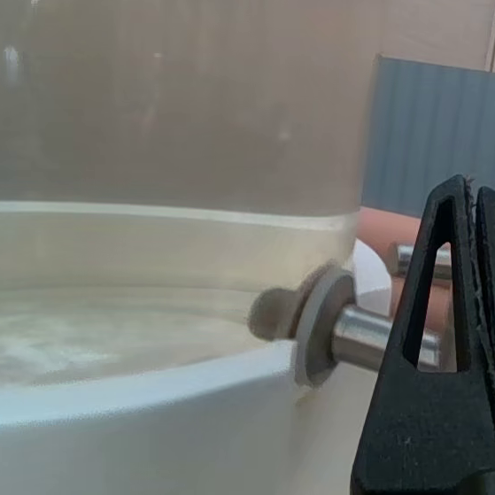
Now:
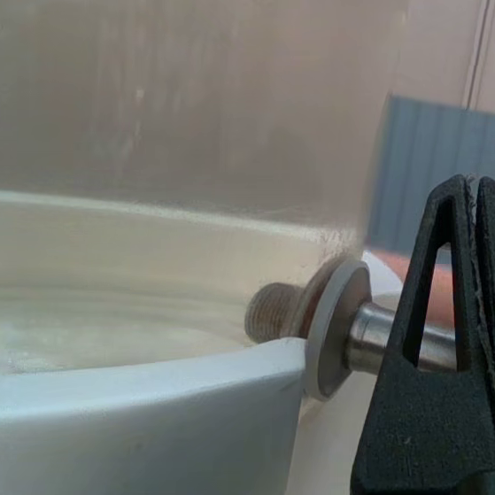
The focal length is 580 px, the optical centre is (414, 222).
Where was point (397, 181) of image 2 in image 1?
[422, 146]
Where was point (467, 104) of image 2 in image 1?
[490, 65]
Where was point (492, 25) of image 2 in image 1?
out of view
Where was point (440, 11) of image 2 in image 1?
out of view
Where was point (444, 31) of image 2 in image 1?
out of view
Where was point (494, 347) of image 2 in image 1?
on the gripper
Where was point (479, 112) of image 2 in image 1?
out of view
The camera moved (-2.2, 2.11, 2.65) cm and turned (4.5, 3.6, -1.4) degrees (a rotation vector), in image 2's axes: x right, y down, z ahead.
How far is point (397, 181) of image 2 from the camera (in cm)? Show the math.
Match in image 1: (422, 146)
Lens distortion: small
Corrected for the turn = (422, 146) rotated by (-4.5, -3.6, 1.4) degrees = (387, 192)
Parallax in y = 192 - 181 = 11 px
Pixels from centre = 192 - 222 = -30 px
Depth = (focal length × move down - pixels from centre × move ahead) / parallax = (580 × 2.11 - (-30) × 2.65) / 11 = (1223.8 - (-79.5)) / 11 = 1303.3 / 11 = 118.5 cm
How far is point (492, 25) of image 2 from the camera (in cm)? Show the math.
Match in image 1: out of view, so can't triangulate
Estimated depth ≈ 115.8 cm
